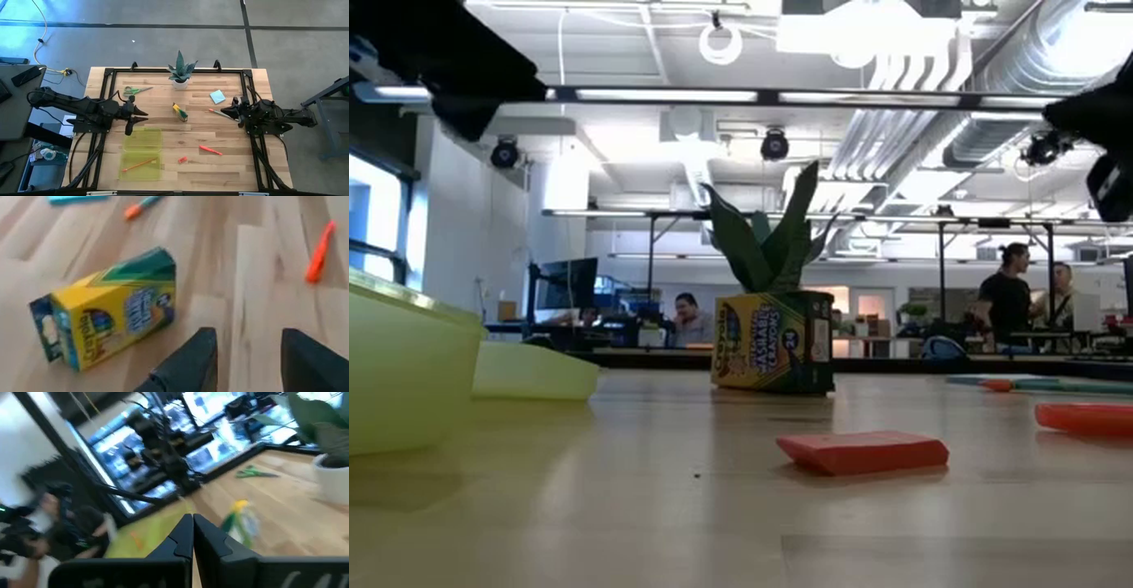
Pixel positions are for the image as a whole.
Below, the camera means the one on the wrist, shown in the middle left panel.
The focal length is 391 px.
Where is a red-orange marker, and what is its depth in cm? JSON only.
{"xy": [320, 251], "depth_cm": 48.9}
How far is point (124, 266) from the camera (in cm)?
32.1
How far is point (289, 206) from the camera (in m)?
0.57
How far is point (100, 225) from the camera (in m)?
0.48
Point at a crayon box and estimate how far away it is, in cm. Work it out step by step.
Position in the image: (107, 305)
Edge pixels: (41, 343), (175, 282)
Size in pixels = √((175 − 41)² + (343 − 282)²) = 147 px
Actual size ≈ 12.1 cm
Distance from the camera = focal length × actual size ÷ size in pixels = 391 × 12.1 ÷ 147 = 32.2 cm
